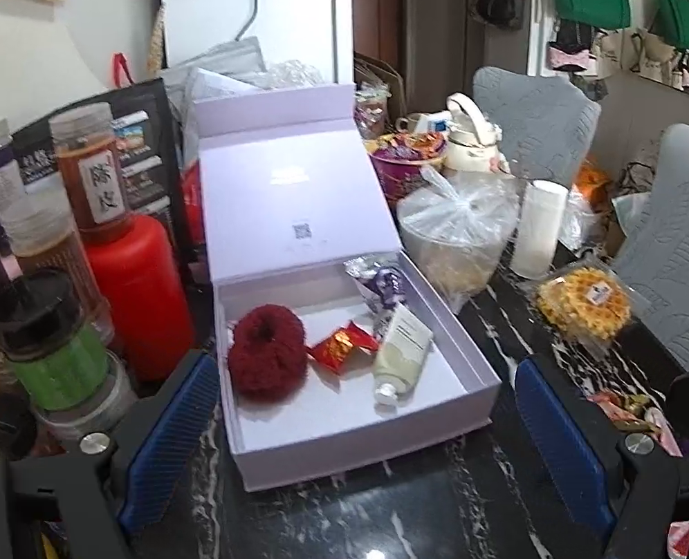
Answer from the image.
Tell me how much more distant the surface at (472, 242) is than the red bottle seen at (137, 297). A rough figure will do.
10 centimeters
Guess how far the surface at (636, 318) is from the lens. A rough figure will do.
45 centimeters
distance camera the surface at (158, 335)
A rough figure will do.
39 centimeters
